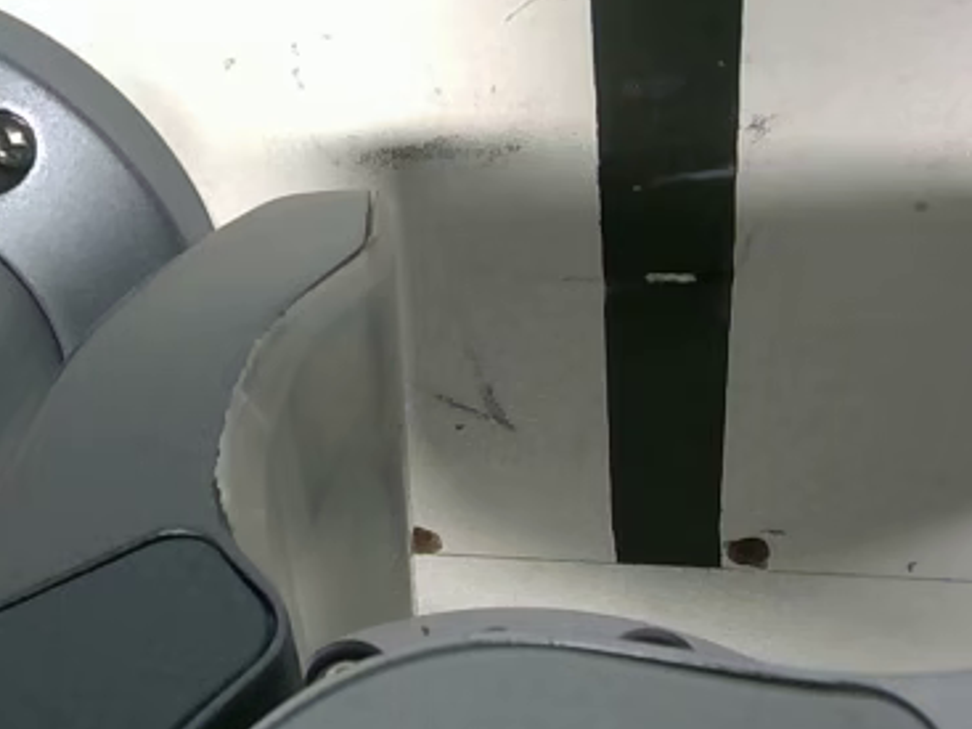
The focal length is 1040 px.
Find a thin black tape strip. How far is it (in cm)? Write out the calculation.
Position in the image: (666, 110)
Opposite edges: (597, 126), (737, 130)
Size in pixels = sqrt((737 - 597)^2 + (130 - 126)^2) = 140 px
Physical size: about 2.0 cm
Depth = focal length * physical size / size in pixels = 1040 * 2.0 / 140 = 14.9 cm
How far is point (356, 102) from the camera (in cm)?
15.7
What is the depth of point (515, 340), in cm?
17.8
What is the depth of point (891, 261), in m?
0.156
